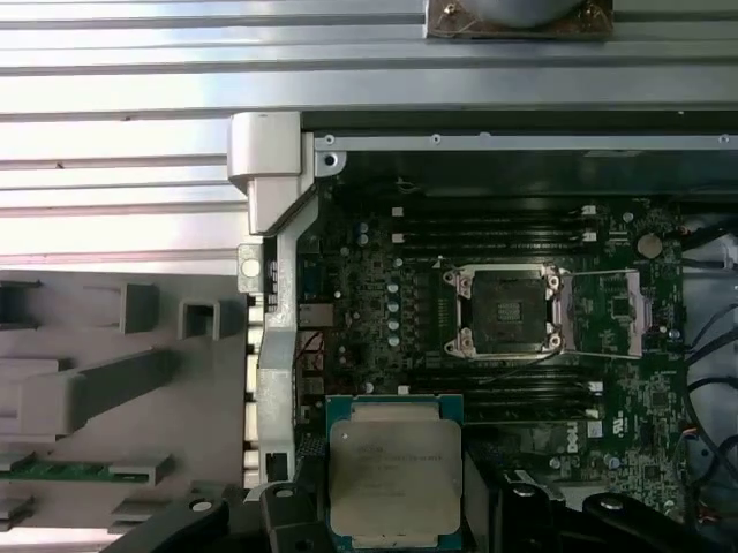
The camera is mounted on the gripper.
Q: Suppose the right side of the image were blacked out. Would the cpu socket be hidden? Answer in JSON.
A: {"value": "yes"}
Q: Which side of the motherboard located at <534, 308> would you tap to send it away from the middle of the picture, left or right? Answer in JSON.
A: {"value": "left"}
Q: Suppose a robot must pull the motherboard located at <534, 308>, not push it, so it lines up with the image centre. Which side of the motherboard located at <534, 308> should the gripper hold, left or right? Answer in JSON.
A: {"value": "left"}
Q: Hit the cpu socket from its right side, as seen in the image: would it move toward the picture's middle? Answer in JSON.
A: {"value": "yes"}
